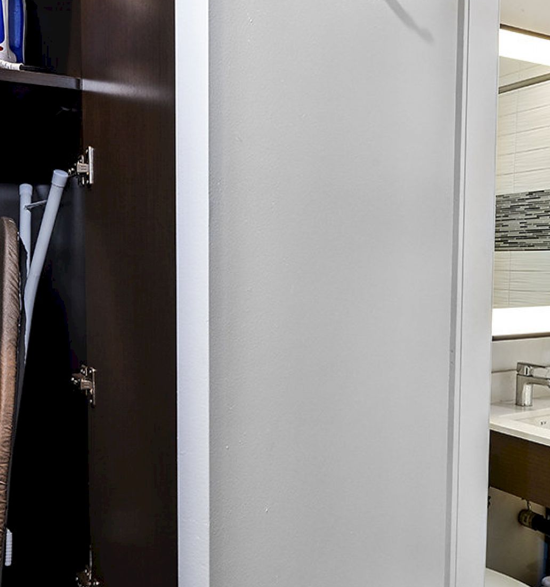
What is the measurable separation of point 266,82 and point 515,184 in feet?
6.22

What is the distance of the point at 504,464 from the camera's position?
81.2 inches

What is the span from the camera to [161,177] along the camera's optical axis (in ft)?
3.21

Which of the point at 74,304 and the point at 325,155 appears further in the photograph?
the point at 74,304

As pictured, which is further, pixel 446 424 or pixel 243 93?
pixel 446 424

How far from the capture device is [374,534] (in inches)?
34.1

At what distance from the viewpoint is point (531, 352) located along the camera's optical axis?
243 cm

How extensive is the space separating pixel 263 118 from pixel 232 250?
0.46ft

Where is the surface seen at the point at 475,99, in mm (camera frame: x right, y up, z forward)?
(284, 276, 1013)

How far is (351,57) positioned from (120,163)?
1.58 ft

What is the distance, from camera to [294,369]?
2.43ft

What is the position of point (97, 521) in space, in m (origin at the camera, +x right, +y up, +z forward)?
(-0.35, -0.45, 1.36)

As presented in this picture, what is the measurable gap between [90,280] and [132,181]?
1.09ft

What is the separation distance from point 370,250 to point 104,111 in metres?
0.63

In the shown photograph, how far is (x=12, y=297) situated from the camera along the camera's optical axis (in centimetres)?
126

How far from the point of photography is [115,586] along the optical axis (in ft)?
4.03

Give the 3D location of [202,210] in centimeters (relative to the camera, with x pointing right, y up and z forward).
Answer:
(-7, 8, 64)

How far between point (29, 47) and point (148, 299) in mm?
1055

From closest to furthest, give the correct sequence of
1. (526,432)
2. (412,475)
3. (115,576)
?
(412,475)
(115,576)
(526,432)

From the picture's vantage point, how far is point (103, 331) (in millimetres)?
1264

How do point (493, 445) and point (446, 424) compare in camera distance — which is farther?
point (493, 445)

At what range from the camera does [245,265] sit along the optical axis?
68cm

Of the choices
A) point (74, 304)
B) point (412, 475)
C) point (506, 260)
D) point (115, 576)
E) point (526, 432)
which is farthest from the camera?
point (506, 260)
